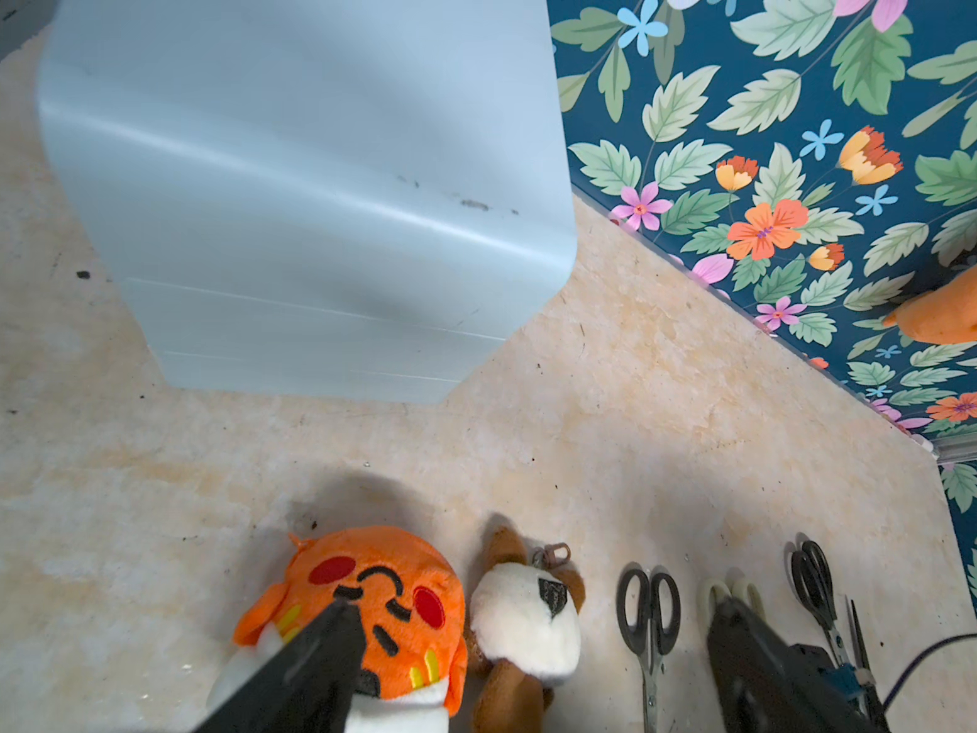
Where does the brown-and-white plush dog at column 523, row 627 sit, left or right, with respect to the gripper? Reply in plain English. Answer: The lateral correction needed for the brown-and-white plush dog at column 523, row 627 is to the left.
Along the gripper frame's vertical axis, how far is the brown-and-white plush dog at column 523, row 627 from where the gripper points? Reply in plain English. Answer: In gripper coordinates, the vertical correction needed to align with the brown-and-white plush dog at column 523, row 627 is 12.3 cm down.
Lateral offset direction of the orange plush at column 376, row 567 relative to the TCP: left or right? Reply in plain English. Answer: With respect to the fingers, the orange plush at column 376, row 567 is located on the left.
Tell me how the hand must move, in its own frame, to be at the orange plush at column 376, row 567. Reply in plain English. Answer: In the end effector's own frame, reaching the orange plush at column 376, row 567 takes a move of 7.4 cm left, 6.5 cm down and 6.9 cm forward.
